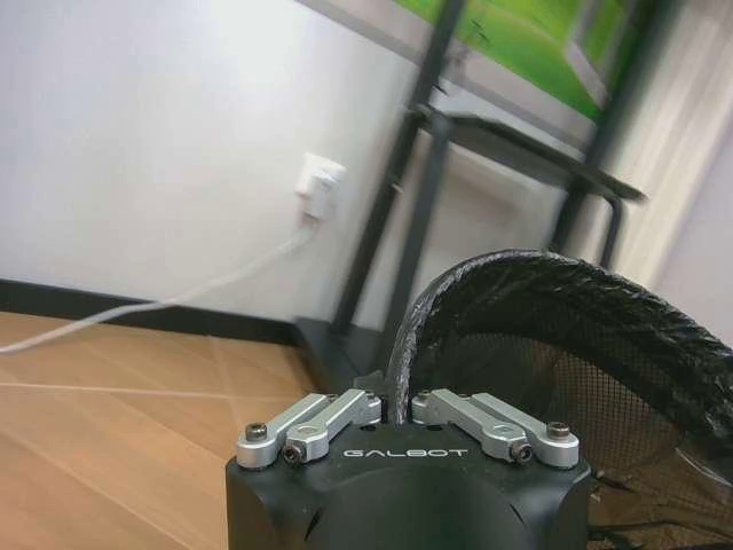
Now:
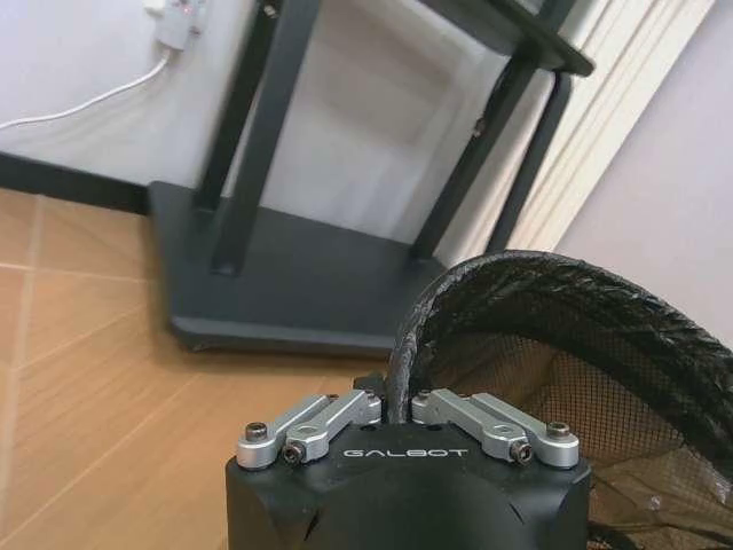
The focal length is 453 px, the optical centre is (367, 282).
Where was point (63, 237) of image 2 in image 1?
[239, 369]
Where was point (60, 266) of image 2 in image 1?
[247, 393]
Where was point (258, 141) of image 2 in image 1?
[400, 284]
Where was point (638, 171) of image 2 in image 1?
[690, 264]
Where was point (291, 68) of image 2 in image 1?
[421, 229]
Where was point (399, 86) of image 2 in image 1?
[475, 220]
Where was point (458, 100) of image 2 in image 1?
[522, 224]
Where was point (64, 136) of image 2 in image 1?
[233, 290]
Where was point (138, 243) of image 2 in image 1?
[288, 369]
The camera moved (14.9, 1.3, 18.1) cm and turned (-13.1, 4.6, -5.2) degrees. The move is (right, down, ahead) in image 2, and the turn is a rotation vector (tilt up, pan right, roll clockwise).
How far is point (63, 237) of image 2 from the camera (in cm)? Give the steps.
Same point in image 1: (239, 369)
Lens distortion: small
Without the rotation = (239, 369) rotated by (13.1, -4.6, 5.2) degrees = (198, 252)
Disparity in x = 198 − 63 = 135 px
Pixels from centre = 198 − 367 = -169 px
Depth = (focal length × move right − pixels from centre × move ahead) ÷ disparity = (453 × 14.9 − (-169) × 18.1) ÷ 135 = (6749.7 − (-3058.9)) ÷ 135 = 9808.6 ÷ 135 = 72.7 cm
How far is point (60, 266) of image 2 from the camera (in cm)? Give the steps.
Same point in image 1: (247, 393)
Lens distortion: small
Without the rotation = (247, 393) rotated by (13.1, -4.6, 5.2) degrees = (206, 276)
Disparity in x = 206 − 60 = 146 px
Pixels from centre = 206 − 367 = -161 px
Depth = (focal length × move right − pixels from centre × move ahead) ÷ disparity = (453 × 14.9 − (-161) × 18.1) ÷ 146 = (6749.7 − (-2914.1)) ÷ 146 = 9663.8 ÷ 146 = 66.2 cm
